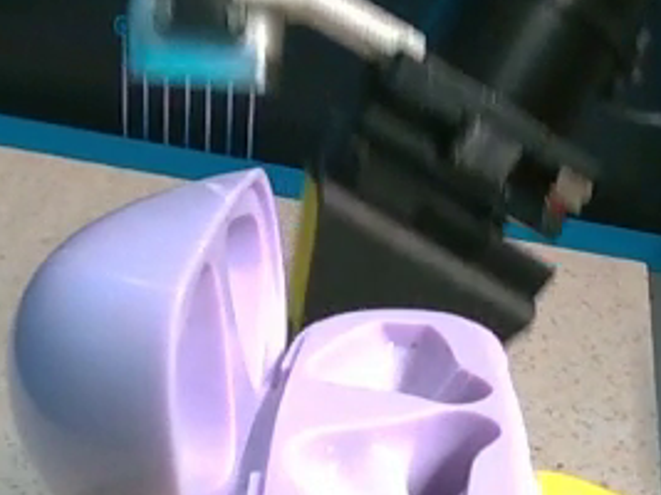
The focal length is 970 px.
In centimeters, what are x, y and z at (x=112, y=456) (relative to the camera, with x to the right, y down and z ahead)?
(-1.4, 1.3, 6.4)

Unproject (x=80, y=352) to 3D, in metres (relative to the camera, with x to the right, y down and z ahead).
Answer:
(-0.016, 0.007, 0.064)

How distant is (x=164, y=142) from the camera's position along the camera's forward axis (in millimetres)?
818

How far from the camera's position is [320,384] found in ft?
0.267

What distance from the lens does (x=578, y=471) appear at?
0.493 meters

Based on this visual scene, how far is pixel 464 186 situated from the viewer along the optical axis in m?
0.229

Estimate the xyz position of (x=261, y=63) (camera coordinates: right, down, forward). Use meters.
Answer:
(-0.018, -0.049, 0.252)

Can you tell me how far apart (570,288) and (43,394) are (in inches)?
23.79

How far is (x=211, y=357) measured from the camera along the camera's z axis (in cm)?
7.1

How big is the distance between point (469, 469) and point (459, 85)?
0.160 m

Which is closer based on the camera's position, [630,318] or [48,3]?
[630,318]

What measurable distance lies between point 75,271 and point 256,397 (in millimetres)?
21

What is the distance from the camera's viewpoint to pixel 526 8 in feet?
0.801

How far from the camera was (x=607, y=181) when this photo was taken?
2.391ft

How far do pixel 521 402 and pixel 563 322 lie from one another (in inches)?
3.53

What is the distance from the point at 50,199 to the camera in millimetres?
704

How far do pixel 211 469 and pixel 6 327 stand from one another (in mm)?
532

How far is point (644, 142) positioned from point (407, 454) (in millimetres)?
678

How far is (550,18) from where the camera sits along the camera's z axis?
24.4 centimetres
